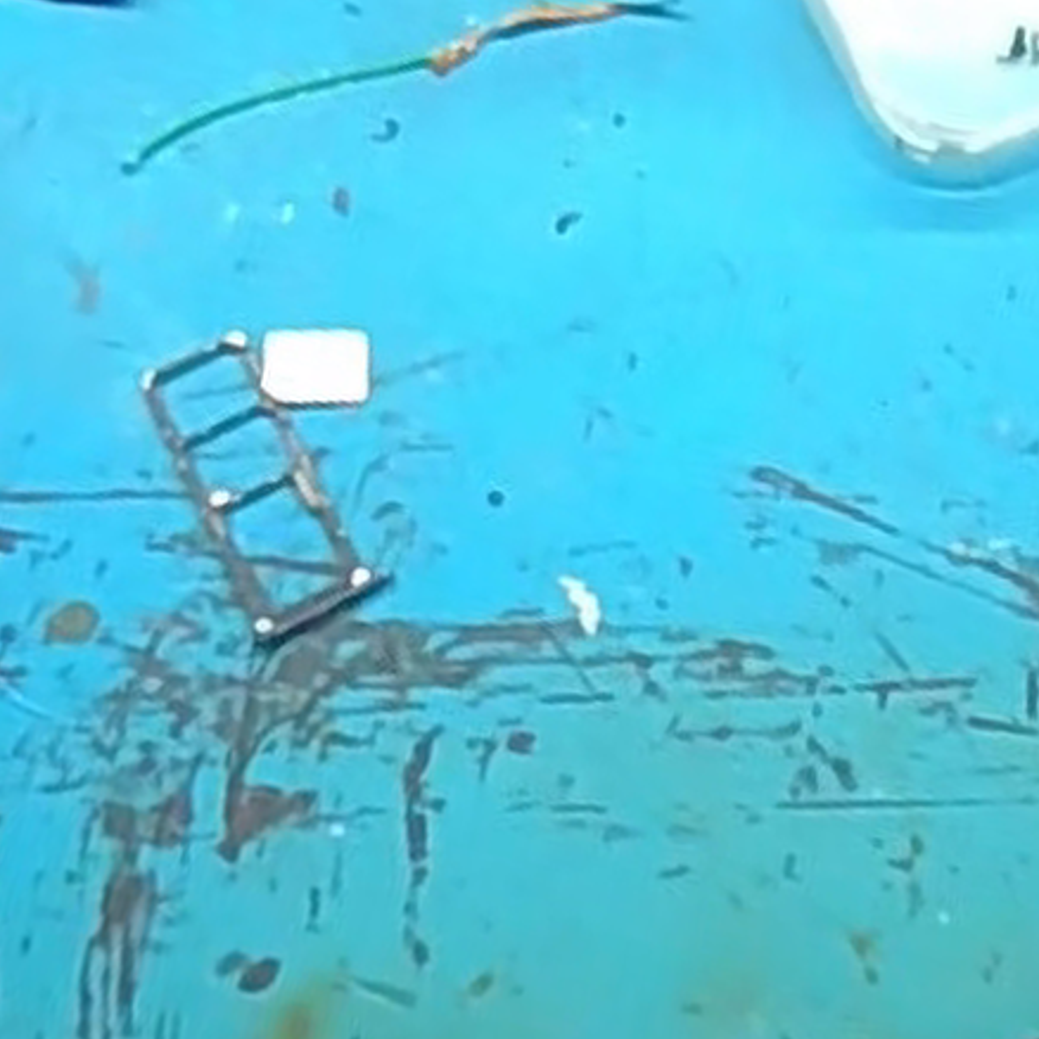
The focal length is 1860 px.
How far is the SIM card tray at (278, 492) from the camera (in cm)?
23.0
